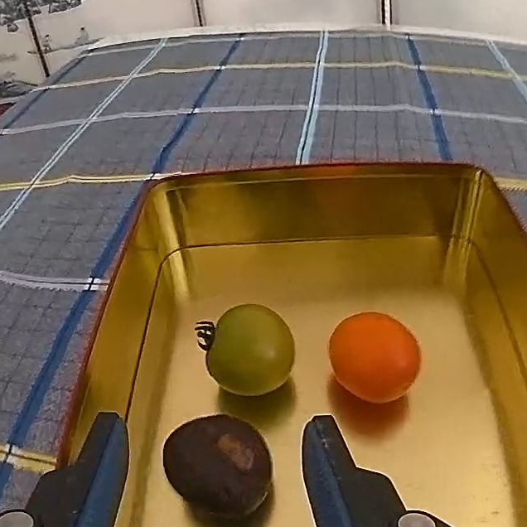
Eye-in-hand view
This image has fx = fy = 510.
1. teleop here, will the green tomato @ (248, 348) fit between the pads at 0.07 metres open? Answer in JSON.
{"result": true}
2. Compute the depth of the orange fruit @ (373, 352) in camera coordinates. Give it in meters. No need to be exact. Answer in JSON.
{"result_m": 0.19}
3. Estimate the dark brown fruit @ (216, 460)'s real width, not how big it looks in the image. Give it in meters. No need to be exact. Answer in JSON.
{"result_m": 0.04}
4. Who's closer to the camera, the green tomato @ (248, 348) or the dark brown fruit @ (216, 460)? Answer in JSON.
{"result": "dark brown fruit"}
